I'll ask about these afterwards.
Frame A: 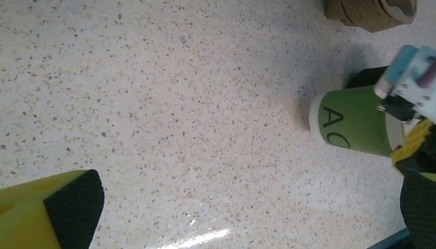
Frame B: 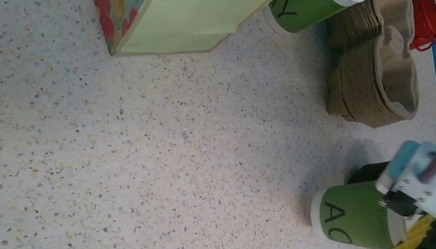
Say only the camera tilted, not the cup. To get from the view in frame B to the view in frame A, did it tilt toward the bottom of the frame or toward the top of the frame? toward the bottom of the frame
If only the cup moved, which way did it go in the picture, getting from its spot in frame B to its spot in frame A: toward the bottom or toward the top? toward the top
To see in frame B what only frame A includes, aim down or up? down
